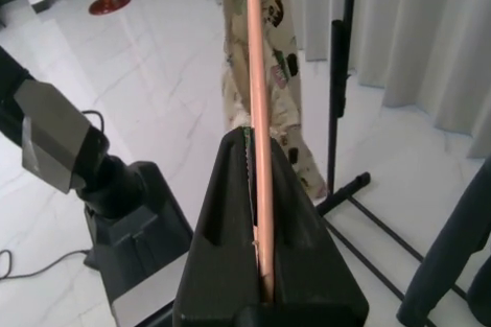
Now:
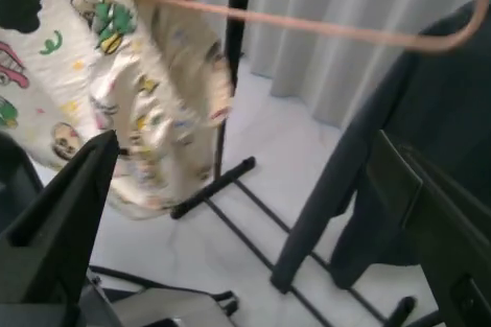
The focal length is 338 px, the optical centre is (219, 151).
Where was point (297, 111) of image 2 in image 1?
[415, 120]
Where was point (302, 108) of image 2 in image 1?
[421, 117]
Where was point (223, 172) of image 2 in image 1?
[335, 190]
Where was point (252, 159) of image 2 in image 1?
[366, 174]
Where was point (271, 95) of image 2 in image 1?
[384, 106]
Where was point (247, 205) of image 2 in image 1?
[364, 223]
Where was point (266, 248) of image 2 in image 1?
[389, 269]
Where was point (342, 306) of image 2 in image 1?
out of view
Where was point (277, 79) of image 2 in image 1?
[390, 89]
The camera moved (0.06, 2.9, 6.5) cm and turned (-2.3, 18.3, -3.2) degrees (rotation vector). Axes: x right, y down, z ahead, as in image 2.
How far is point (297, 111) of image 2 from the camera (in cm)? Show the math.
In image 1: (415, 120)
Lens distortion: small
Corrected for the turn = (415, 120) rotated by (2.3, -18.3, 3.2) degrees = (292, 118)
Disparity in y = 118 - 111 = 7 px, too small to triangulate
Depth by eye ~ 161.9 cm
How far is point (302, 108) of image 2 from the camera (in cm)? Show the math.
In image 1: (421, 117)
Lens distortion: small
Corrected for the turn = (421, 117) rotated by (2.3, -18.3, 3.2) degrees = (297, 115)
Disparity in y = 115 - 108 = 7 px, too small to triangulate
Depth by eye ~ 163.8 cm
